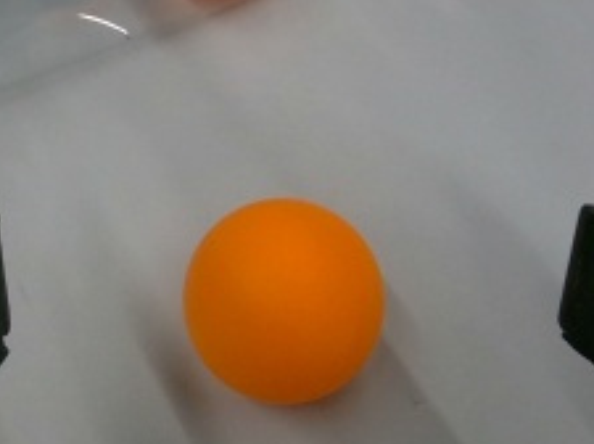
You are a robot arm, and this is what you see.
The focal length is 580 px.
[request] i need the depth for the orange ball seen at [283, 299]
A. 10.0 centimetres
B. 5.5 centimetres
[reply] A
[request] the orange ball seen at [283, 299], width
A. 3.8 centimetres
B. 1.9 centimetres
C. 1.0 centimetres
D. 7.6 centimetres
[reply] A
